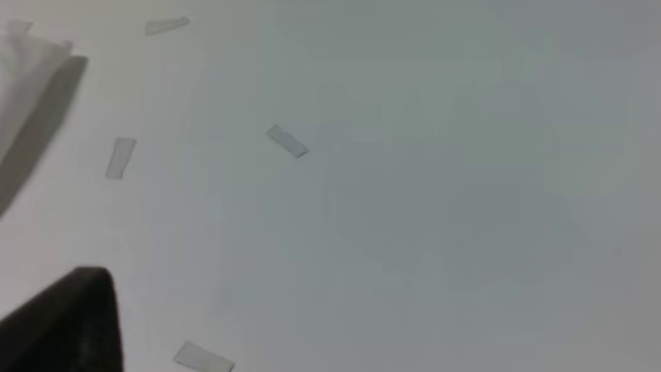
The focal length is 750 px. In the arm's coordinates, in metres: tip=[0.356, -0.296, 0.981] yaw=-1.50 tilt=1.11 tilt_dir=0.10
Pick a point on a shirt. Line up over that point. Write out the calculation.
Shirt: pixel (6, 91)
Where the gripper would land: below the image
Gap right in the image ~ -0.253 m
Gap up in the image ~ 0.279 m
Image right, in the arm's axes = (cos(yaw), sin(yaw)) = (cos(-1.50), sin(-1.50)) = (0.071, -0.997)
Image up, in the arm's axes = (-sin(yaw), cos(yaw)) = (0.997, 0.071)
Move = gap right * image right + gap up * image up = -0.253 * (0.071, -0.997) + 0.279 * (0.997, 0.071) = (0.260, 0.272) m
Target = tip + move = (0.356, -0.296) + (0.260, 0.272) = (0.616, -0.024) m
Length of the move = sqrt(0.260**2 + 0.272**2) = 0.376 m
Lined up to begin with (within 0.02 m)? 0.376 >= 0.02, so no
